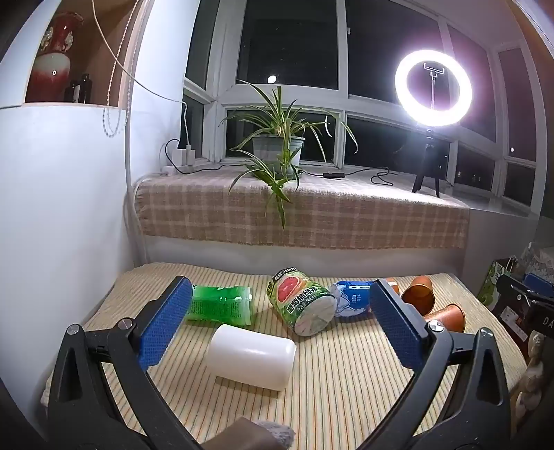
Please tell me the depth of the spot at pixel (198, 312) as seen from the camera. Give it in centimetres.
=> I'd say 30.0cm.
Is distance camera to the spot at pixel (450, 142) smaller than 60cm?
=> No
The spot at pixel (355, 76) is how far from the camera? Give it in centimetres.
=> 97.0cm.
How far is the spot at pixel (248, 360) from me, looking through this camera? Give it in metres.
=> I'd say 0.200m.
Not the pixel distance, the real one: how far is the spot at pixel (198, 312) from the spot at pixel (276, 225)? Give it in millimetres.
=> I'd say 250mm.
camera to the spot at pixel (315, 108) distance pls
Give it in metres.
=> I'd estimate 1.046m.
